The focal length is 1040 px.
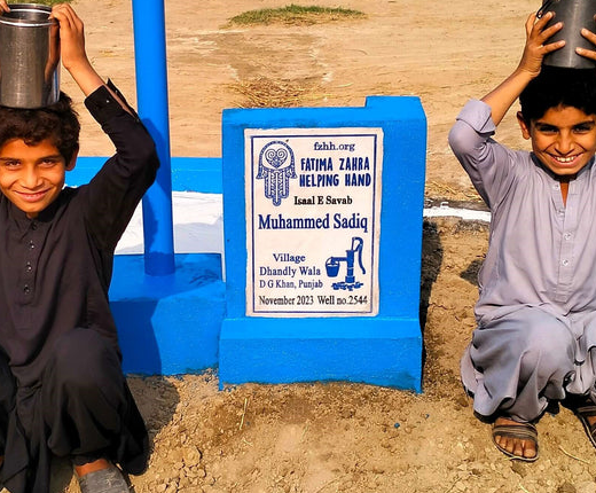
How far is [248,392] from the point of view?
343cm

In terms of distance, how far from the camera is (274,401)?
11.1ft

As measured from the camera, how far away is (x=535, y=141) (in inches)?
123

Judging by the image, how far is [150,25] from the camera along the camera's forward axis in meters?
3.28

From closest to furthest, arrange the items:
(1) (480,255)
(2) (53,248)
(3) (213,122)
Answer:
(2) (53,248) < (1) (480,255) < (3) (213,122)

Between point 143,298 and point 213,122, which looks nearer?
point 143,298

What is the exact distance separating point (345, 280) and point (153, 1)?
3.55ft

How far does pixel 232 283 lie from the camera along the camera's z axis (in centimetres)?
342

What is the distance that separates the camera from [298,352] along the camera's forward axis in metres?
3.41

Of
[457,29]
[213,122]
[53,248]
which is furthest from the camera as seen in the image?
[457,29]

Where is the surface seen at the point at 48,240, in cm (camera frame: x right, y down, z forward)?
(-72, -2, 297)

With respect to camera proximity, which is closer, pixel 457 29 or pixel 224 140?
pixel 224 140

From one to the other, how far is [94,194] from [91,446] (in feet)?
2.33

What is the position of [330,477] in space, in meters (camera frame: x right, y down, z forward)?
(0.09, 0.67, 3.09)

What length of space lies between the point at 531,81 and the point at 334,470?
127 centimetres

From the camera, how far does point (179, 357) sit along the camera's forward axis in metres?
3.55

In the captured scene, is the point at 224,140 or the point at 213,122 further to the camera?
the point at 213,122

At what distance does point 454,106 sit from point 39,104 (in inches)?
164

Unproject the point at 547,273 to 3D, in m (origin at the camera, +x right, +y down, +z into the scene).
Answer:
(0.75, 0.08, 3.22)

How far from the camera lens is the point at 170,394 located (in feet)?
11.5

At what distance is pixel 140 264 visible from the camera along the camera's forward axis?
363 centimetres

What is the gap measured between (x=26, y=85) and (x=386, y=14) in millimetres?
7406

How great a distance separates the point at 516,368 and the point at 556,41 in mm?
941
